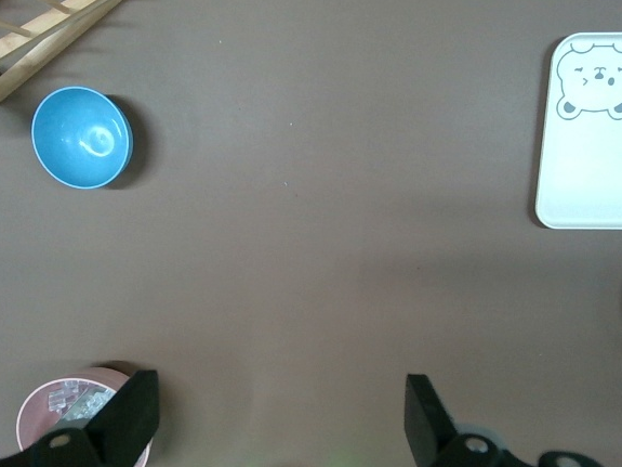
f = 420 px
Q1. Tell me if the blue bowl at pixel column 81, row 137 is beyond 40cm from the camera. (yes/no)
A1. Yes

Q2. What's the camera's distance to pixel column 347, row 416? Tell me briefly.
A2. Close to 69.2cm.

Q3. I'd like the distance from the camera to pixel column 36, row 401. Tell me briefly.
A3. Maybe 63.9cm.

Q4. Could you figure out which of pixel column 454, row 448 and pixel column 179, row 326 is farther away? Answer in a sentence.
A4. The more distant is pixel column 179, row 326.

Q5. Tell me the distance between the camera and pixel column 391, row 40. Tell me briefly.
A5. Estimated at 58.4cm.

